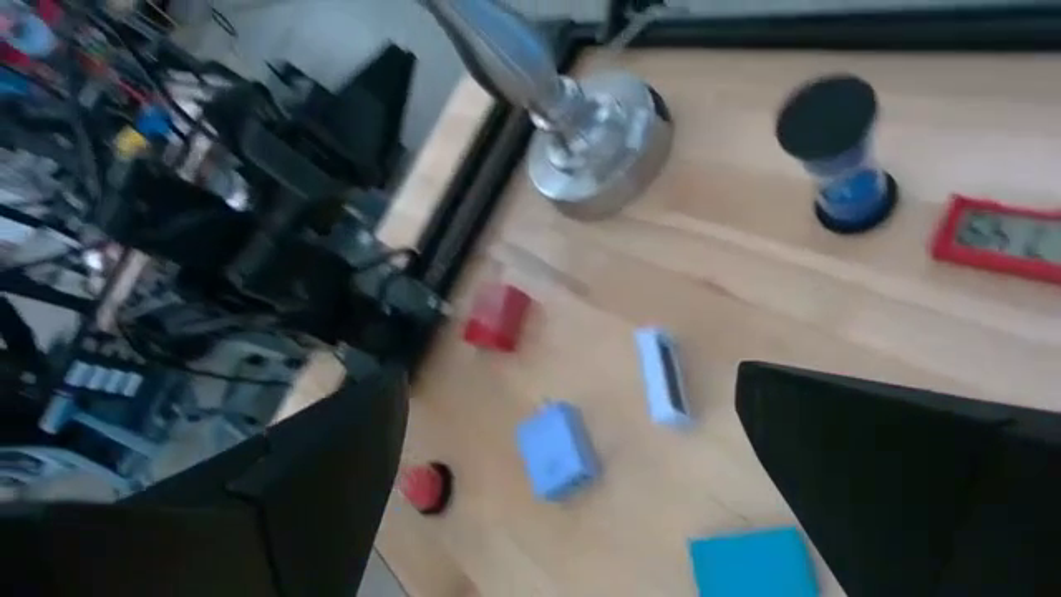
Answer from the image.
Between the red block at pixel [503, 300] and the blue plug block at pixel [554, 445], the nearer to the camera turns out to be the blue plug block.
